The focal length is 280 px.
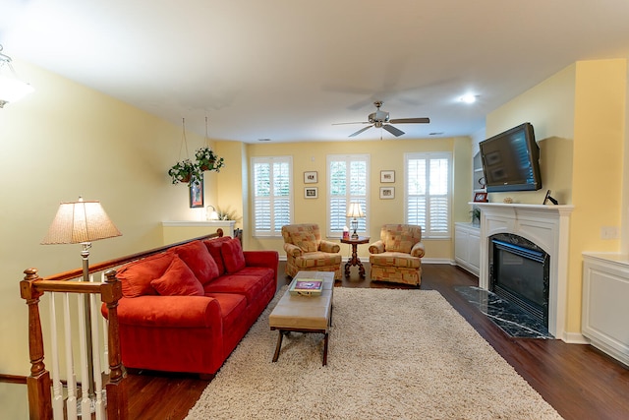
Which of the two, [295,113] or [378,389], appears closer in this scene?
[378,389]

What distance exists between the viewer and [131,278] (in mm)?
2457

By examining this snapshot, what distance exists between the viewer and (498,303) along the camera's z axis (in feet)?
12.6

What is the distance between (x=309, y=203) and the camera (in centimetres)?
648

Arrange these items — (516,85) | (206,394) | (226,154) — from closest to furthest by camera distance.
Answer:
(206,394)
(516,85)
(226,154)

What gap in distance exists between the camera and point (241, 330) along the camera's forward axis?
284cm

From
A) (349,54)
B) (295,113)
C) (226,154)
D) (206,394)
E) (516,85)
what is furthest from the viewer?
(226,154)

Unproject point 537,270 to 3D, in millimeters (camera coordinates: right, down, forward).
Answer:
(2621, 706, 3309)

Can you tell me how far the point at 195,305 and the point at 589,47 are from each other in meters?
4.00

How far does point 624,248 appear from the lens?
8.98 ft

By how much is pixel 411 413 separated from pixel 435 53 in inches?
113

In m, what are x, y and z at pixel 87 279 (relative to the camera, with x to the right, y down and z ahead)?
(-1.79, 0.55, 2.22)

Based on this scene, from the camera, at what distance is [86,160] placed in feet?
10.3

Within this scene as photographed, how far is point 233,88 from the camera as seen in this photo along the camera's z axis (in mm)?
3219

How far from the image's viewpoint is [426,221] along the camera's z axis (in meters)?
6.17

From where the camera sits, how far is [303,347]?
9.09 feet

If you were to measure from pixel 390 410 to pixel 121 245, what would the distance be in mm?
3570

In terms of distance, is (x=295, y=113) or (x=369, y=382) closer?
(x=369, y=382)

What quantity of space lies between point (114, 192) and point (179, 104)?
1.40m

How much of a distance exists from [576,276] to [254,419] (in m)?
3.30

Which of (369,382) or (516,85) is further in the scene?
(516,85)

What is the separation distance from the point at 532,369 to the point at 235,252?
3.43m

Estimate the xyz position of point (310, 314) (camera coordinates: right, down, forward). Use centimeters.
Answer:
(-4, 92, 247)
